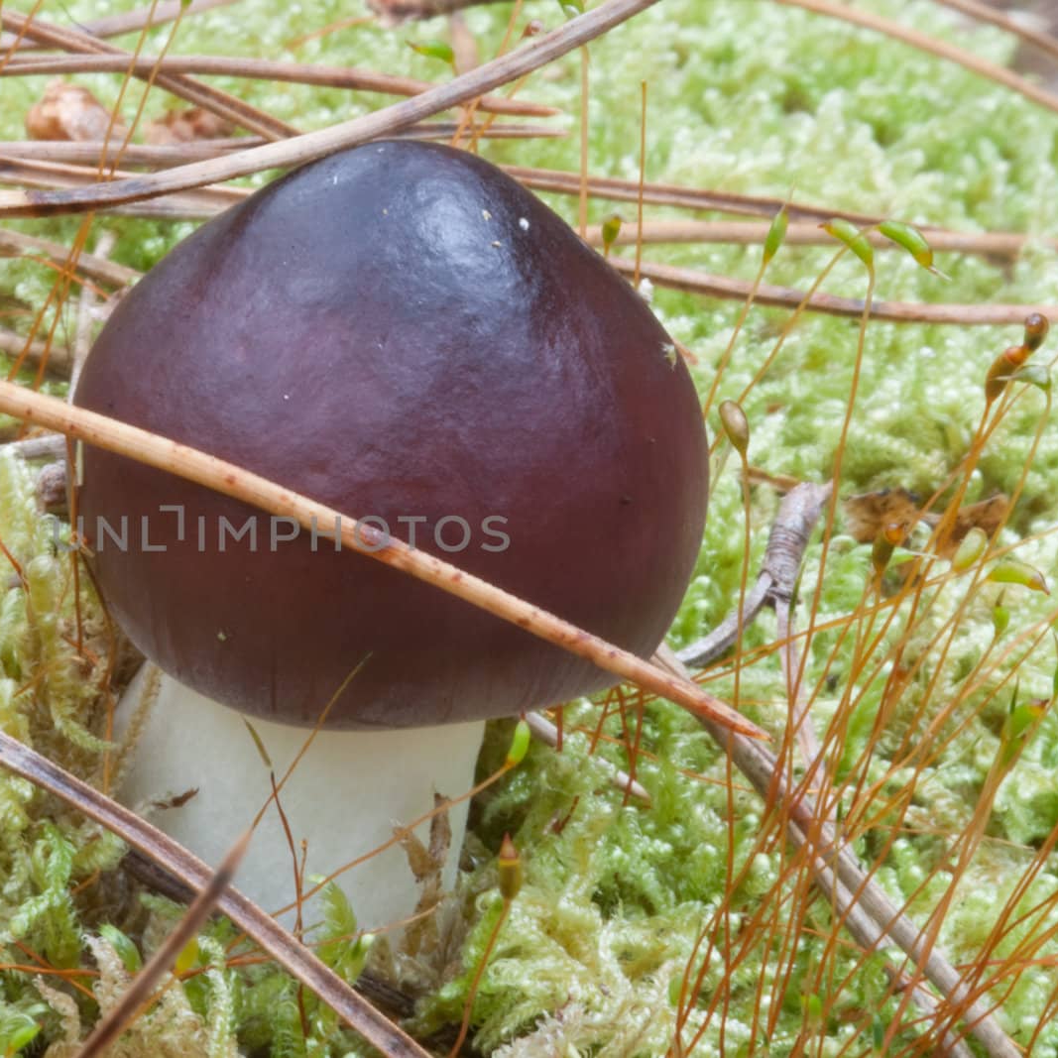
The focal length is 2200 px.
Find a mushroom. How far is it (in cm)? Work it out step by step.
Position in the image: (417, 446)
Edges: (240, 883), (494, 167)
Span in the image = √((494 - 240)² + (883 - 167)²) = 760 px
Real span ≈ 3.5 cm
Depth = focal length × real span / span in the image = 2200 × 3.5 / 760 = 10.1 cm
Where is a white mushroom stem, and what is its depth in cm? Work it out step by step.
Position in the image: (311, 798)
Edges: (115, 729), (464, 840)
Span in the image = √((464 - 115)² + (840 - 729)²) = 366 px
Real span ≈ 1.9 cm
Depth = focal length × real span / span in the image = 2200 × 1.9 / 366 = 11.4 cm
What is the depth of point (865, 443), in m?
0.152
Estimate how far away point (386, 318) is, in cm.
9.9
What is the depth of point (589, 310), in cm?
10.2
